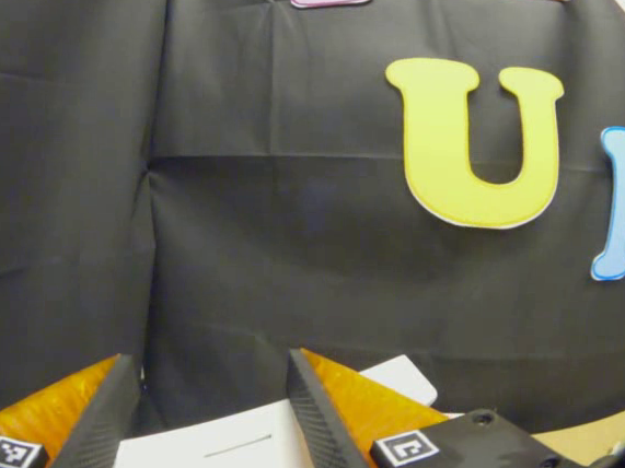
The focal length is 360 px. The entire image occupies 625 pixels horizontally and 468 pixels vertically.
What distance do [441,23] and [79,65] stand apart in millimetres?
732

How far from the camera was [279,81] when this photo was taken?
642mm

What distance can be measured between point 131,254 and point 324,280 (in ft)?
1.371

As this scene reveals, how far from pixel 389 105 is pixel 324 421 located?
0.603 meters

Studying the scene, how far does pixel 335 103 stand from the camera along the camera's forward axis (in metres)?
0.615

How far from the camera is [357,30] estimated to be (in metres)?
0.590

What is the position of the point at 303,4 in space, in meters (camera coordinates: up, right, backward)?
(0.556, 0.024, -0.613)

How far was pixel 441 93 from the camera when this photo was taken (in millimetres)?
552

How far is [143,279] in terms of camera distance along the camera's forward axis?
725 millimetres

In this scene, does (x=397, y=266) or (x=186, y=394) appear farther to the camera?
(x=186, y=394)

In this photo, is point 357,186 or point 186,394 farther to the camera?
point 186,394

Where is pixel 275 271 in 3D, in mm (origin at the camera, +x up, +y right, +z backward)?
(-83, -70, -669)

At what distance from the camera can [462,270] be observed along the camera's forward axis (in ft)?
1.926

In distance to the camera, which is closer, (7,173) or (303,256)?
(7,173)

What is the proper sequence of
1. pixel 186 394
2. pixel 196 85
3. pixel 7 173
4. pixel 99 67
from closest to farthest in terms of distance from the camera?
1. pixel 7 173
2. pixel 99 67
3. pixel 196 85
4. pixel 186 394

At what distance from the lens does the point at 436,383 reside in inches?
24.44

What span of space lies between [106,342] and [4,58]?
697 millimetres

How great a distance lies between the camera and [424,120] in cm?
56.8

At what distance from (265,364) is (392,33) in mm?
799

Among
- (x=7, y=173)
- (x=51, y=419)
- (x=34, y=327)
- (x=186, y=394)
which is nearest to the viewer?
(x=51, y=419)

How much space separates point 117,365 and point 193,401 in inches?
31.11

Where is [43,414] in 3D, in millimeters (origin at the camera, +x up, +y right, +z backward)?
(-72, -80, -74)

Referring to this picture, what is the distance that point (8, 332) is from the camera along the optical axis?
1.381 feet
